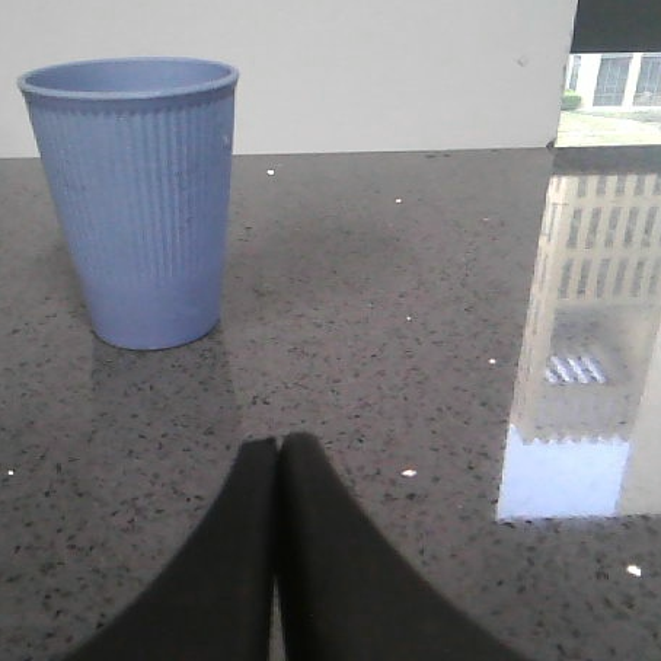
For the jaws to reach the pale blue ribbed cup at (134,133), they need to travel 0.049 meters left, 0.037 meters up and 0.150 meters forward.
